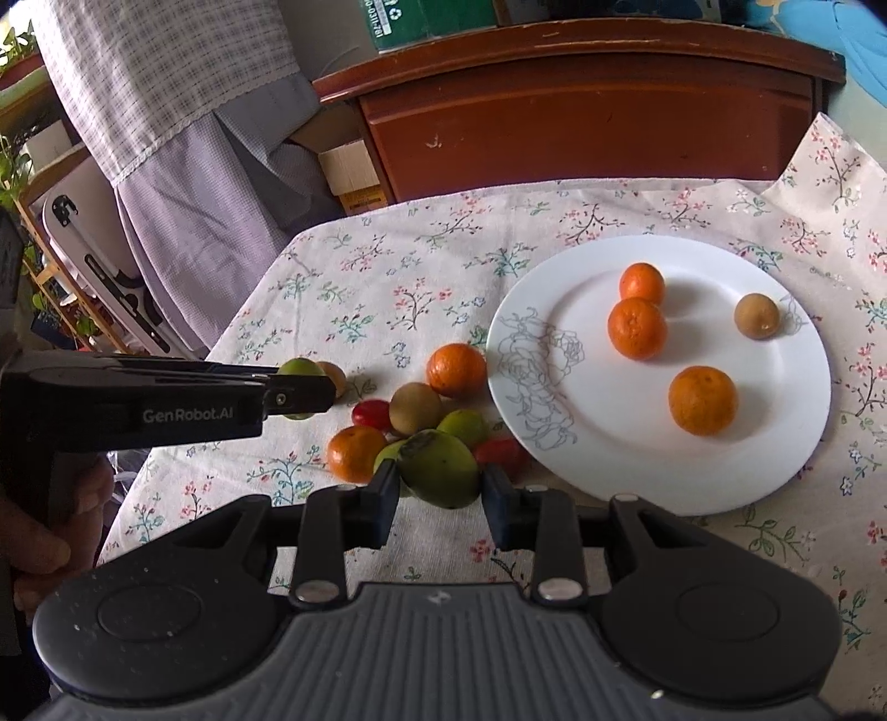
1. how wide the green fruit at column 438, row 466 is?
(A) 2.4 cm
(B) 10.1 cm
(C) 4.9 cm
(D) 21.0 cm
A
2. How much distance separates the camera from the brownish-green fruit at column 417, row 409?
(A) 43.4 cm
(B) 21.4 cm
B
